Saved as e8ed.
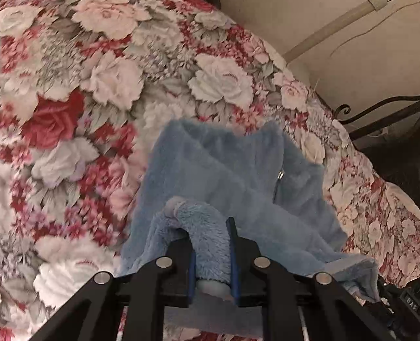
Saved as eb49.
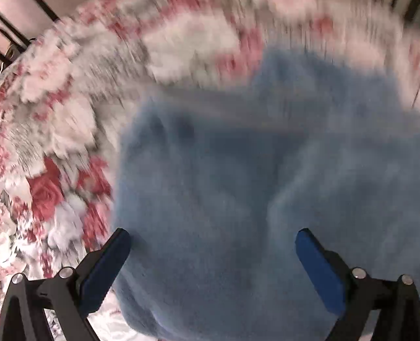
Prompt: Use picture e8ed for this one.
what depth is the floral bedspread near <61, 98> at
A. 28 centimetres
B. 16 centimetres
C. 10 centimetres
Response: B

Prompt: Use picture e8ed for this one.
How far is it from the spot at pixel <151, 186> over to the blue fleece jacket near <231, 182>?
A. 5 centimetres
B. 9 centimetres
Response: B

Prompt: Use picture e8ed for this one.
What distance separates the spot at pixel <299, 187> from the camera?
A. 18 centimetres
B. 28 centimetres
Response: B

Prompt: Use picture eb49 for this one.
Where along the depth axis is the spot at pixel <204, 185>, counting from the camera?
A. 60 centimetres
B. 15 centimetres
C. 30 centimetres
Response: B

